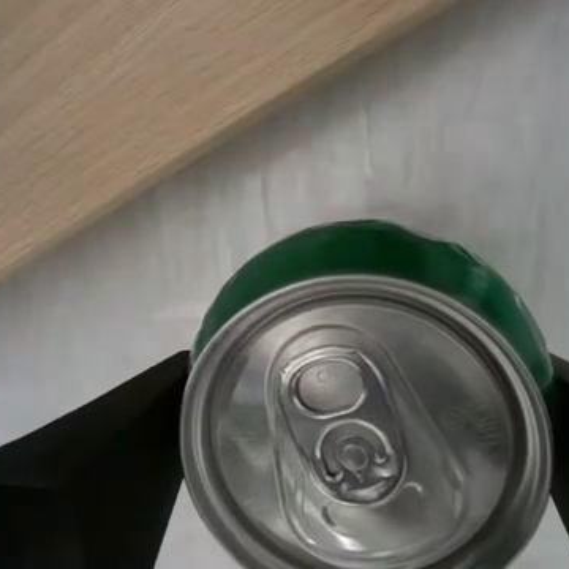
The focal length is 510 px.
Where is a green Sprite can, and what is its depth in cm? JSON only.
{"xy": [369, 452], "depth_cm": 7.9}
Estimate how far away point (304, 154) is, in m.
0.187
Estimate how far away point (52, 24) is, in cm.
15.1
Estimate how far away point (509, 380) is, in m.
0.075
